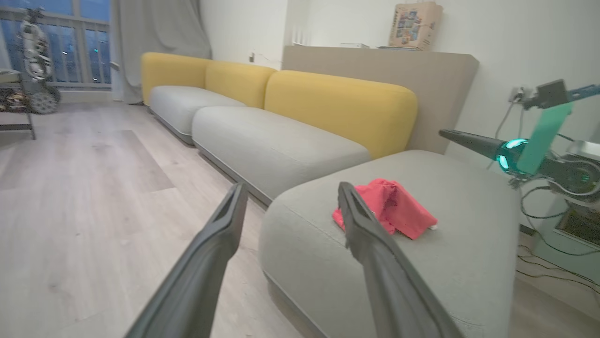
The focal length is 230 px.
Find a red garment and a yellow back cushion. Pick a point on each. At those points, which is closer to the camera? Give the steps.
Red garment: at (403, 216), depth ≈ 47.2 cm
Yellow back cushion: at (363, 109), depth ≈ 129.9 cm
Comparison: 47.2 < 129.9
Closer: red garment
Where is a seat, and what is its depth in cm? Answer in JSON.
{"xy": [176, 100], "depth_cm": 178.7}
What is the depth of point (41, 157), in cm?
126.7
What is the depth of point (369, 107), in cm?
127.3
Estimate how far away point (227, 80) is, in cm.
225.2
